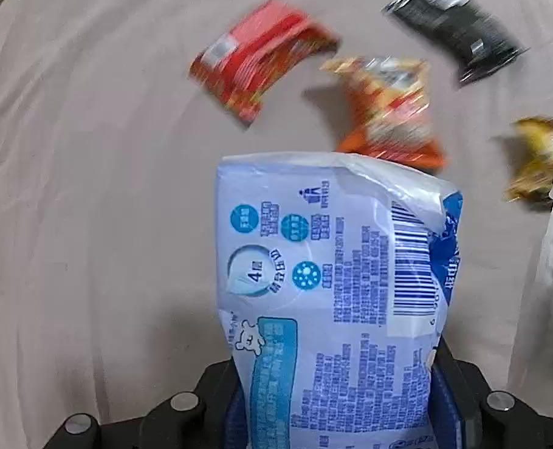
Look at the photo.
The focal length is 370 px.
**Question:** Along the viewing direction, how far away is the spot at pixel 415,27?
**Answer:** Around 29cm

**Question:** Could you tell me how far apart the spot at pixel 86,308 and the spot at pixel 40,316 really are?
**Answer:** Around 5cm

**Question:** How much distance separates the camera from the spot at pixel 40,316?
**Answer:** Around 27cm

